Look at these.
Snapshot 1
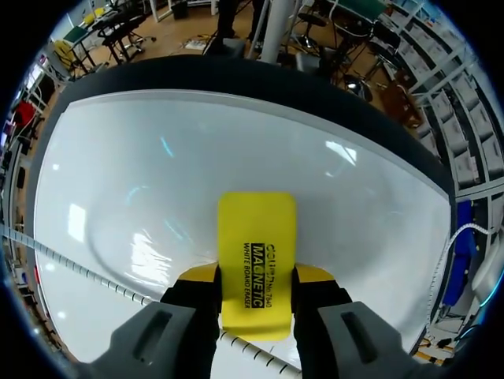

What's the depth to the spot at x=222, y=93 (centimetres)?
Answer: 14.4
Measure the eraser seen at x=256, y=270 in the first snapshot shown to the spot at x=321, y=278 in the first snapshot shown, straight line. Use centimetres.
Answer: 3.7
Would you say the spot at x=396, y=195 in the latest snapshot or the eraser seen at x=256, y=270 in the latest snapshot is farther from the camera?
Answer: spot at x=396, y=195 in the latest snapshot
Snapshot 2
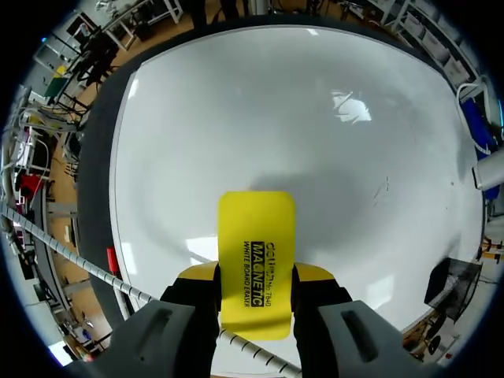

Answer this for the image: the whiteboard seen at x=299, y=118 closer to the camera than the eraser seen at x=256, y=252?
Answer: No
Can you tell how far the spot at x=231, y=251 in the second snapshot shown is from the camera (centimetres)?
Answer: 9.2
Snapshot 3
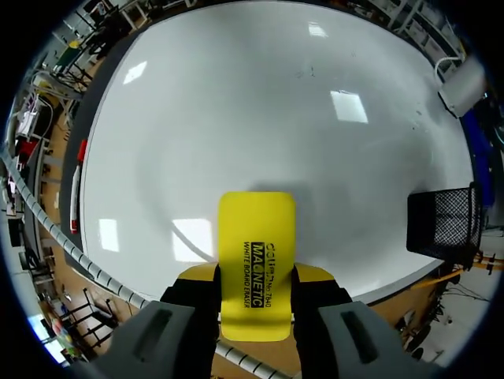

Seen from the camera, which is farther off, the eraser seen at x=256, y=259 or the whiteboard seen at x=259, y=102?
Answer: whiteboard
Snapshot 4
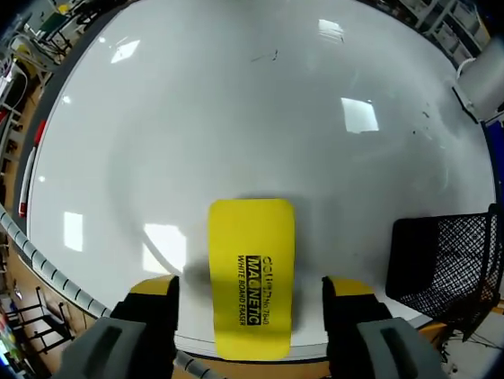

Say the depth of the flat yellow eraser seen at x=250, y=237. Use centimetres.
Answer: 8.7
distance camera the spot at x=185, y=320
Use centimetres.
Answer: 11.6
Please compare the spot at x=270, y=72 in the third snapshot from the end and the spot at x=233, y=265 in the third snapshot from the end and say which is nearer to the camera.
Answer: spot at x=233, y=265 in the third snapshot from the end
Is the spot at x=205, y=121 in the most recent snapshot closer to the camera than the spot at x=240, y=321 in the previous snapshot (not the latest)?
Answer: No
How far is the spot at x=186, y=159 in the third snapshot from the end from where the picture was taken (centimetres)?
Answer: 16.7
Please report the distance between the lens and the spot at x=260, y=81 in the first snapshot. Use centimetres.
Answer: 15.2
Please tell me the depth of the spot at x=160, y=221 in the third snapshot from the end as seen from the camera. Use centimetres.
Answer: 16.3
